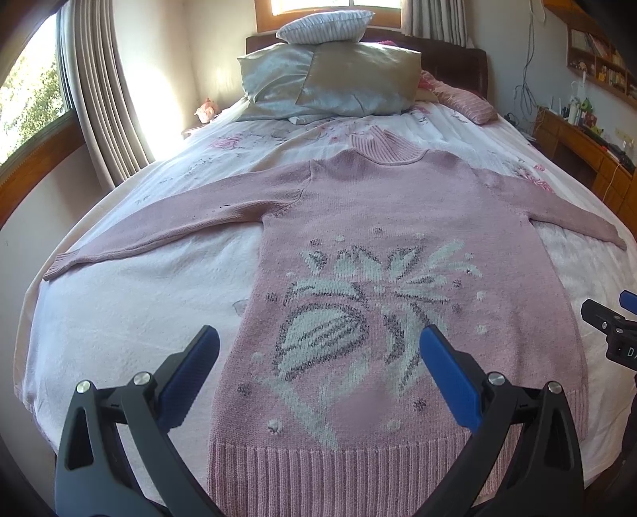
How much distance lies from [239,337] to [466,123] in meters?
1.065

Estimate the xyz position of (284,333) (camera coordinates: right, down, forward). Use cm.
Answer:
(-3.3, 6.8, 22.4)

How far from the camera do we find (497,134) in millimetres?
743

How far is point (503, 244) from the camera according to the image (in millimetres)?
279

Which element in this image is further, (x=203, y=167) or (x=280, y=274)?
(x=203, y=167)

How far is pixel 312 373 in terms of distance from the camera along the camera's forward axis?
19.5 cm

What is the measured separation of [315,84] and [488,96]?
1723mm

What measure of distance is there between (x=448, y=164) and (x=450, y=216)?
16.7 cm

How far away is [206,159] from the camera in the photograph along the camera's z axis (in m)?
0.498

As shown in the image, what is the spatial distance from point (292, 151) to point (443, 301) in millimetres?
449

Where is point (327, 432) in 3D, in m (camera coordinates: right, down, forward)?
(0.006, 0.135, 0.159)

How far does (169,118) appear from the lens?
1.240 meters

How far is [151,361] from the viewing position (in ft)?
0.603

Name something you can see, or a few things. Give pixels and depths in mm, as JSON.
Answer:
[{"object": "bed", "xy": [119, 310], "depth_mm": 213}, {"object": "pink knitted sweater", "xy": [398, 222], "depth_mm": 324}]

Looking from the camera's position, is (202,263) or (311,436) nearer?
(311,436)

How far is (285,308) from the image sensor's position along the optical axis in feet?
0.798

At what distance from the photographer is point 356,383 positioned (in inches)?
7.39

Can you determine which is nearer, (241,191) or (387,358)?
(387,358)
